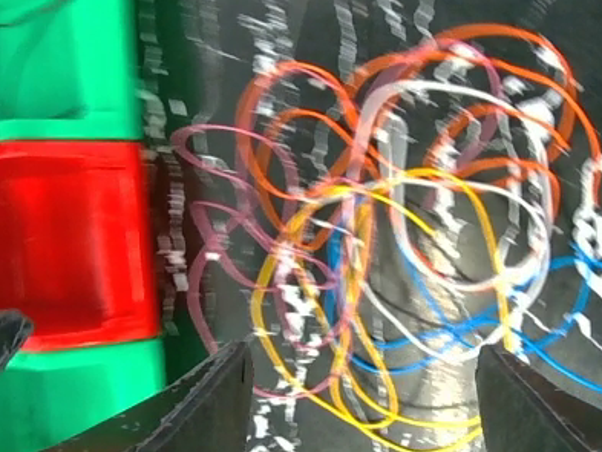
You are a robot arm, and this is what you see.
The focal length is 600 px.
Along the tool axis, the green plastic bin at (5,14) sits beyond the tool tip by 34.2 centimetres.
To be in line with the green plastic bin at (5,14), the fingertips should slide 26.0 centimetres left.
